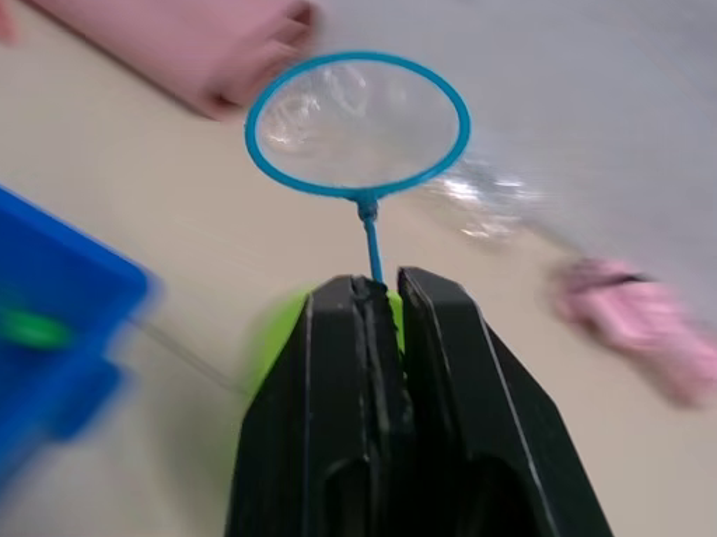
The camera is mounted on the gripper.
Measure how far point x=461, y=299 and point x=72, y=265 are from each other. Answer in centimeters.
22.4 centimeters.
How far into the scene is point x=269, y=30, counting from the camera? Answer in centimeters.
52.7 centimeters.
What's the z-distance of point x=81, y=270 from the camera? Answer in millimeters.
247 millimeters.
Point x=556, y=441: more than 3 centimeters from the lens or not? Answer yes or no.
Yes.
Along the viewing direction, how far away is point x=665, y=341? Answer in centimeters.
50.3 centimeters.
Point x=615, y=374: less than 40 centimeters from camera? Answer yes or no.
No.
